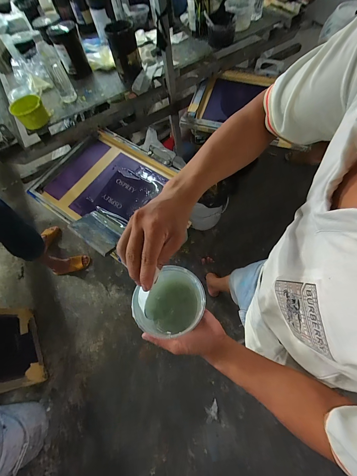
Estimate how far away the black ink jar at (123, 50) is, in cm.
81.1
